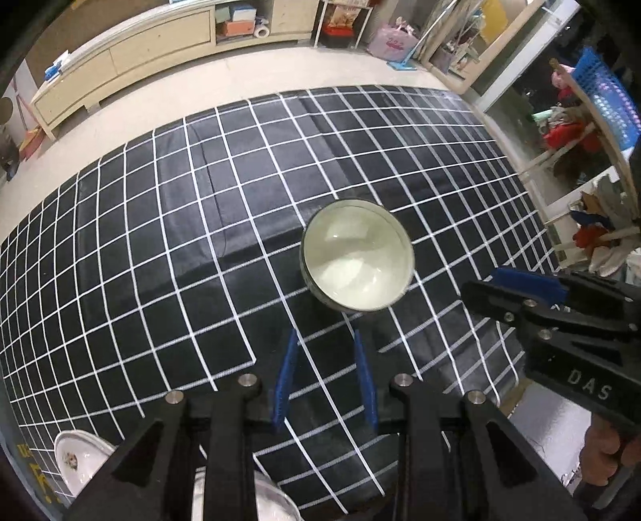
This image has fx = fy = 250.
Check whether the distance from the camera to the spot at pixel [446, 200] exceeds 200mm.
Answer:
Yes
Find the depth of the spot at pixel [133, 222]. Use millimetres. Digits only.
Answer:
221
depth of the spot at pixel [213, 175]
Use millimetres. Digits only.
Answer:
258
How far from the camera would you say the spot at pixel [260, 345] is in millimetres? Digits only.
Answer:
223
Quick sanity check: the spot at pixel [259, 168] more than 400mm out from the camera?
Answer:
No
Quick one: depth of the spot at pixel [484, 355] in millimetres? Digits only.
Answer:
272
